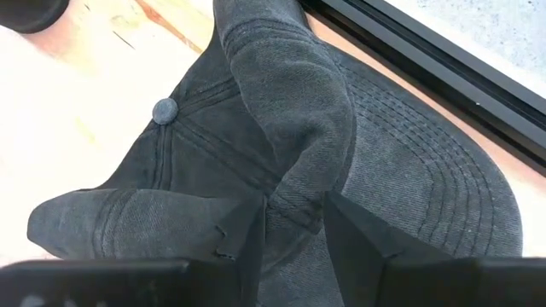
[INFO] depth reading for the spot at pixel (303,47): 12.7 cm
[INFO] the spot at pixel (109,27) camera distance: 21.0 cm
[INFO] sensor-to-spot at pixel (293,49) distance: 12.6 cm
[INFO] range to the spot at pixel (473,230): 11.3 cm
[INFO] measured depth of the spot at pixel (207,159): 15.5 cm
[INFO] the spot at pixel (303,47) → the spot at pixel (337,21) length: 5.9 cm
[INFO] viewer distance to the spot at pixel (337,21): 16.9 cm
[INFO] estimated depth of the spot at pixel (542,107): 13.0 cm
